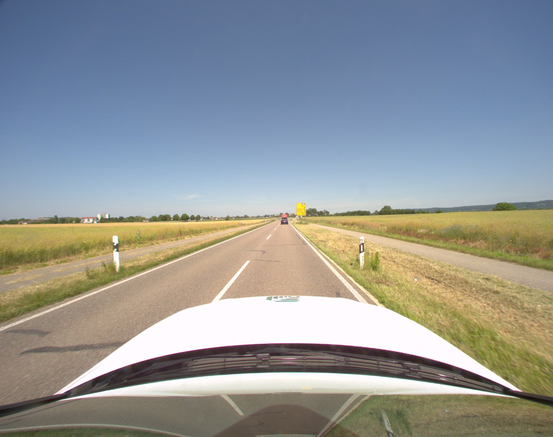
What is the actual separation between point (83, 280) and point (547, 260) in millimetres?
14265

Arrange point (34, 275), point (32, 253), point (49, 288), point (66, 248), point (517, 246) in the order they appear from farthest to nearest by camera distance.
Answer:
point (66, 248) → point (32, 253) → point (517, 246) → point (34, 275) → point (49, 288)

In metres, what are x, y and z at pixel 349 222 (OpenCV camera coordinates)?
(11.53, 0.93, 34.29)

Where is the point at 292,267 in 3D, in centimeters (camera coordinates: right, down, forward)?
(37, 155, 648)

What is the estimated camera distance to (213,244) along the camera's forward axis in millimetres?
13148

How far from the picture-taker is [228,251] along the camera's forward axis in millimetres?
9811

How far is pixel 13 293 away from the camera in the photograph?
5.33m

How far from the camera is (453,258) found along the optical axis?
26.7ft

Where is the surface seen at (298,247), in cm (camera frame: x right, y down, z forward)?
(95, 153, 1070)

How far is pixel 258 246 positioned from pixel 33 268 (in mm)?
9346

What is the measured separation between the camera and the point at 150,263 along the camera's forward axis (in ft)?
24.0

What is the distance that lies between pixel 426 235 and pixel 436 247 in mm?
3571

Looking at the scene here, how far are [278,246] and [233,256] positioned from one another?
3.37 metres

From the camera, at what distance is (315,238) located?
14.5 metres

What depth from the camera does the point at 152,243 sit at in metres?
15.9

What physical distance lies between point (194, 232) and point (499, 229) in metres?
27.6

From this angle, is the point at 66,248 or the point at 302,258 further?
the point at 66,248

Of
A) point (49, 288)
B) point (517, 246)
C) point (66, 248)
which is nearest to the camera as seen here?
point (49, 288)

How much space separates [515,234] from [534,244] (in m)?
1.05

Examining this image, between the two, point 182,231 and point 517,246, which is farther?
point 182,231

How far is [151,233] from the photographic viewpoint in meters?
18.1

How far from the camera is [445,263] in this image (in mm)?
6872
